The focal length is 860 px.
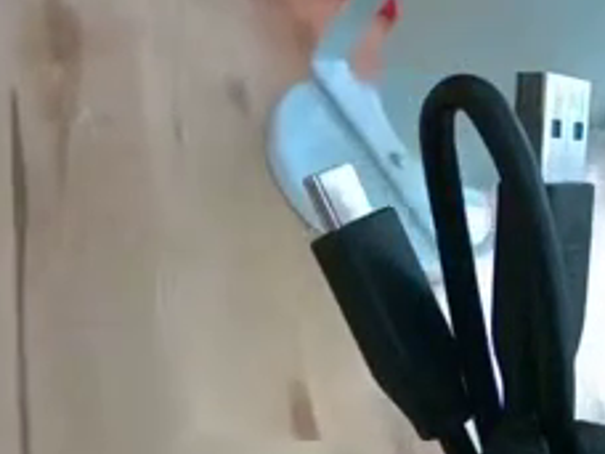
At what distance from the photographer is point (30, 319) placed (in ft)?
0.85

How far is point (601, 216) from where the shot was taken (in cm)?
46.2

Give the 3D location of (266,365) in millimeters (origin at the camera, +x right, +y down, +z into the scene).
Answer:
(-11, 45, 287)

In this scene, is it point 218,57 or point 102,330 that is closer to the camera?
point 102,330

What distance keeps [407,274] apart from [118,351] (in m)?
0.17

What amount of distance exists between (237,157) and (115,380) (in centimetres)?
11.6

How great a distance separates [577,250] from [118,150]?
0.753 feet

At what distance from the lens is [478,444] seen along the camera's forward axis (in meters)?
0.11

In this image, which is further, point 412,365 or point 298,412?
point 298,412

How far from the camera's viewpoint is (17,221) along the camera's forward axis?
0.916 feet

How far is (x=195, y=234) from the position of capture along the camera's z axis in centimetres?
31.0

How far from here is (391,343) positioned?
111 millimetres

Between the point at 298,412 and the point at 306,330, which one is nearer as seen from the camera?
the point at 298,412

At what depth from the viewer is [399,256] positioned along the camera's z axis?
0.11 meters

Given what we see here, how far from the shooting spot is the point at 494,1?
0.841 ft

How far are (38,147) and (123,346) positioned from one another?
0.08 m

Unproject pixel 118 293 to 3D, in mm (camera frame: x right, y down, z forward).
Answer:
(-54, 21, 279)
